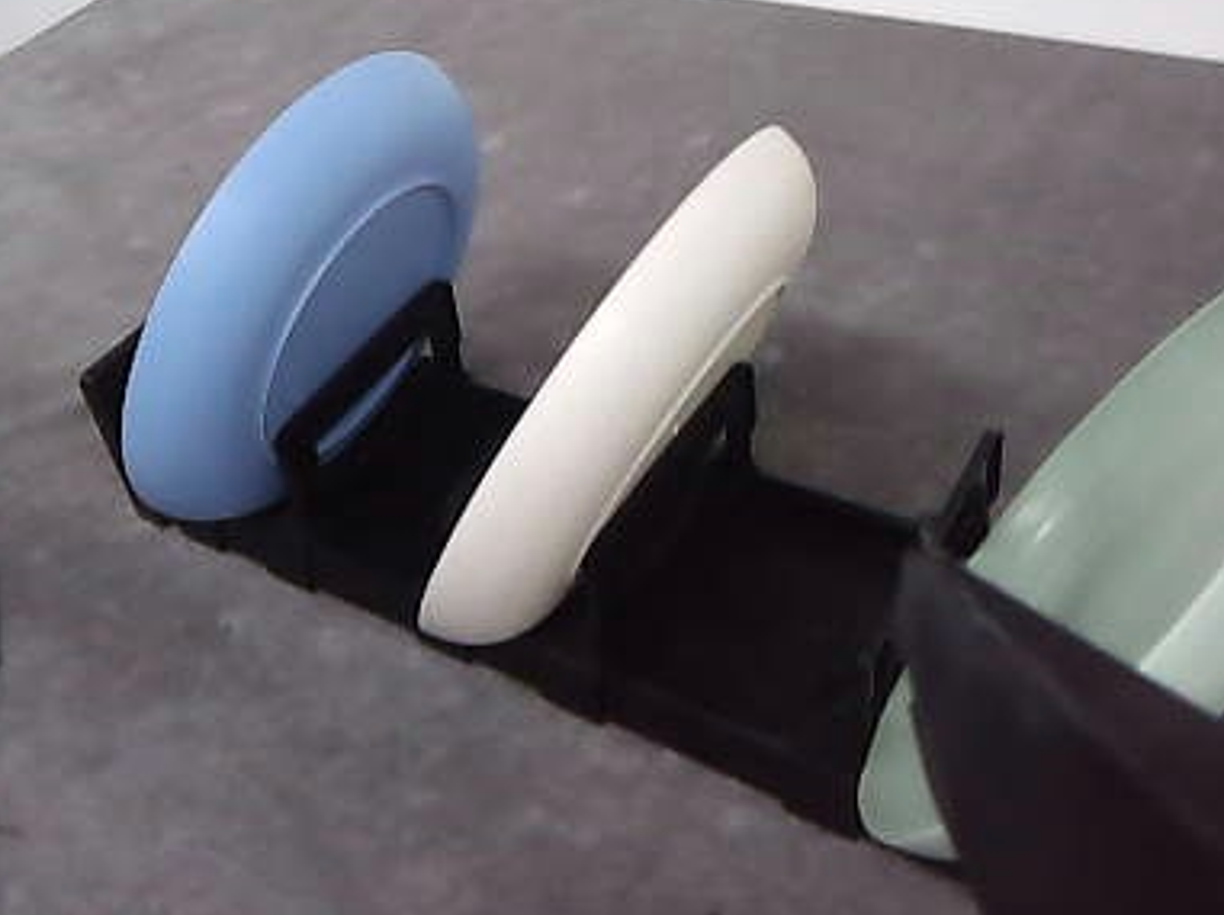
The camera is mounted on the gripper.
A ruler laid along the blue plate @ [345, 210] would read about 19 centimetres.
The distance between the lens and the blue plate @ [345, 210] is 49 centimetres.
